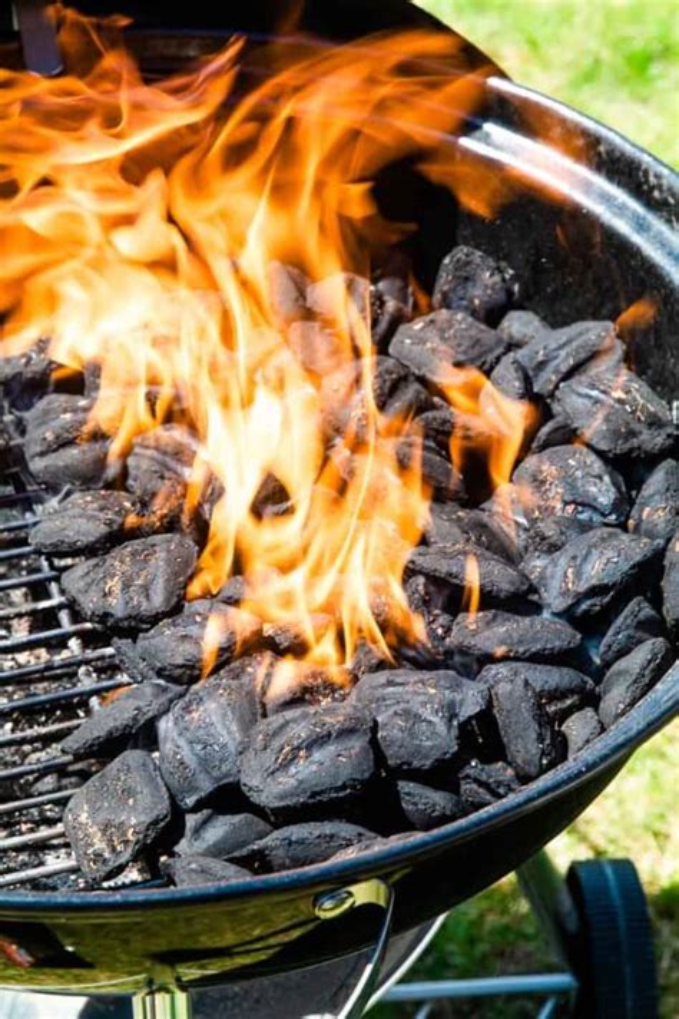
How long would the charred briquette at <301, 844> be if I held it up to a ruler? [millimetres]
56mm.
